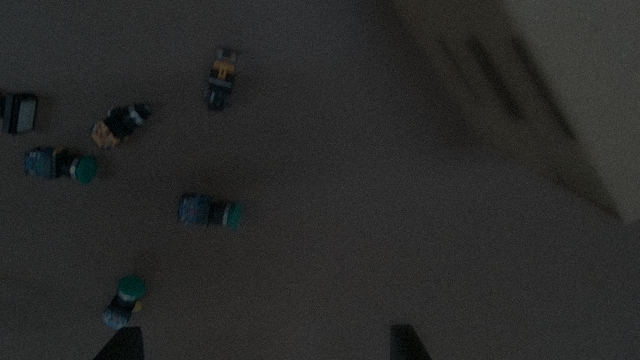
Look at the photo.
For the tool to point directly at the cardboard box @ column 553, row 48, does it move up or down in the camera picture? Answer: Up.
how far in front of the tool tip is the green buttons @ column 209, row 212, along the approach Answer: 39.3 cm.
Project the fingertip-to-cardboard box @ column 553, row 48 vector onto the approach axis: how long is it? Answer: 12.1 cm.
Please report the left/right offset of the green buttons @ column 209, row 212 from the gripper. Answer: 9.9 cm left.
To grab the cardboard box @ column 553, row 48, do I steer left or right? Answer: Right.
